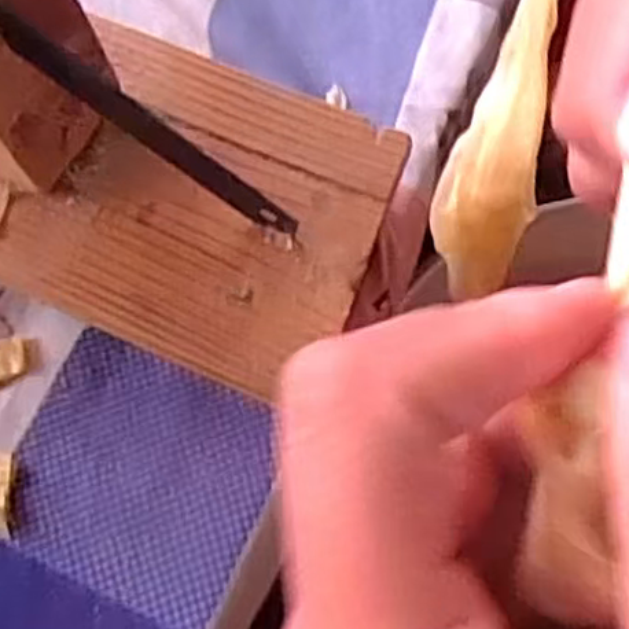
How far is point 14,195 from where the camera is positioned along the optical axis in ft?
0.911

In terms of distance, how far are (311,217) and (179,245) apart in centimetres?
3.8

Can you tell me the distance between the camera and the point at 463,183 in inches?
9.50

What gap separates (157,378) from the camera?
0.293m

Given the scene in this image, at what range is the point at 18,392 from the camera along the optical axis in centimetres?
29.4

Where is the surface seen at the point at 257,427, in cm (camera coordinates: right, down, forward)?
(-1.7, 3.3, 28.6)

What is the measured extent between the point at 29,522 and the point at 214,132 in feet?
0.413

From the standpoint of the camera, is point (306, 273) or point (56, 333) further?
point (56, 333)

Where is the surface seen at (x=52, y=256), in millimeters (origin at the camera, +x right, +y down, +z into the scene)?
(-74, -17, 272)

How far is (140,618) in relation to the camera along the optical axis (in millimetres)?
272

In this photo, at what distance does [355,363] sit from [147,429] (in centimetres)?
18.4

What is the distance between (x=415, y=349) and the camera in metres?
0.119

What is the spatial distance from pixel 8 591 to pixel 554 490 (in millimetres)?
195

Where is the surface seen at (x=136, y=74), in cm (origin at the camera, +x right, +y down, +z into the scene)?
(-5.4, -7.3, 28.9)

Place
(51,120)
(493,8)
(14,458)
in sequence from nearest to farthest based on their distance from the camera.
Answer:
1. (51,120)
2. (14,458)
3. (493,8)

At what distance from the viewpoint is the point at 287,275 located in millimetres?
266

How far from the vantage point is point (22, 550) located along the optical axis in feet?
0.919

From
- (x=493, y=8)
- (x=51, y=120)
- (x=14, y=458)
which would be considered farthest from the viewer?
(x=493, y=8)

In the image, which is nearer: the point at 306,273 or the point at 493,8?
the point at 306,273

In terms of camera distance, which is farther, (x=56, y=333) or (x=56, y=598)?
(x=56, y=333)

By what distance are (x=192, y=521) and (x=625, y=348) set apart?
17.7 cm

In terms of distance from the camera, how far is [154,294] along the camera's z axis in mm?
268

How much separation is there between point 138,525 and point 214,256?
81 mm
